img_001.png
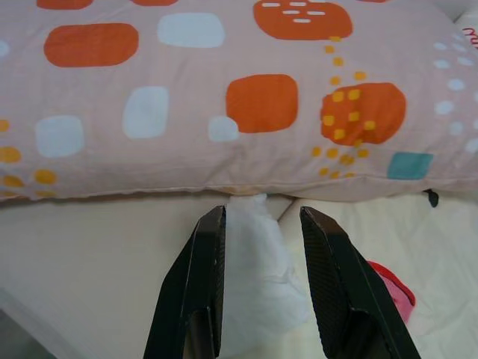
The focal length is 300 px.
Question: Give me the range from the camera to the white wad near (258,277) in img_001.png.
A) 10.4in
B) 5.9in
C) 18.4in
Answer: A

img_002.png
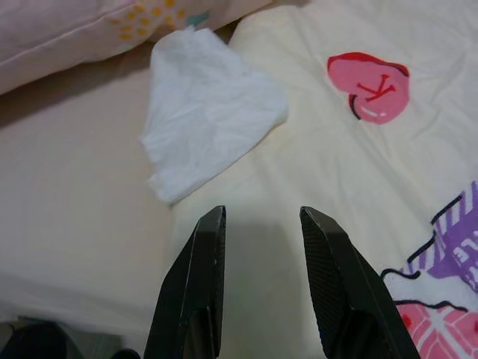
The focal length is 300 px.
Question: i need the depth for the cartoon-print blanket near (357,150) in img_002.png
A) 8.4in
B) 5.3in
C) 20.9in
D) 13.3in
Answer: A

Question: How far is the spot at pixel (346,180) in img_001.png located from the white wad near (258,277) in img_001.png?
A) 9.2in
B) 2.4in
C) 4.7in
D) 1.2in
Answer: C

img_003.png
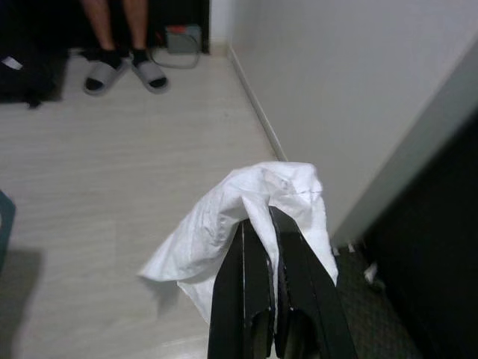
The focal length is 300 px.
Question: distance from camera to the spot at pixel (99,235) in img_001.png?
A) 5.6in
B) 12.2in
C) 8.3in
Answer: B

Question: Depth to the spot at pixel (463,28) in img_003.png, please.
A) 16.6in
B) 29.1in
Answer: A

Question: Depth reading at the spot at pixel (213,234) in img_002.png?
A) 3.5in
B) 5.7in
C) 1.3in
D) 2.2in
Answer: A

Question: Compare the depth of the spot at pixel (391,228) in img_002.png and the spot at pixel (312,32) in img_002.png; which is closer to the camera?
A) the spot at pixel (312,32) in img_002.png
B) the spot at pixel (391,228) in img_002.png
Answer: B

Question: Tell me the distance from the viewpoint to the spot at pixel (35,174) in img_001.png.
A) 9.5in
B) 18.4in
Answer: A

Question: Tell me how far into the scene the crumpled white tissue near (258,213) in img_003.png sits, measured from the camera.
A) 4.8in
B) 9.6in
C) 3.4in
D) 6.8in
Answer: C

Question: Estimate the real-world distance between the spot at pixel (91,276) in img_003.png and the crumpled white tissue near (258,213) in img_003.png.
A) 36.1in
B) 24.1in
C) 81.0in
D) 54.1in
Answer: A

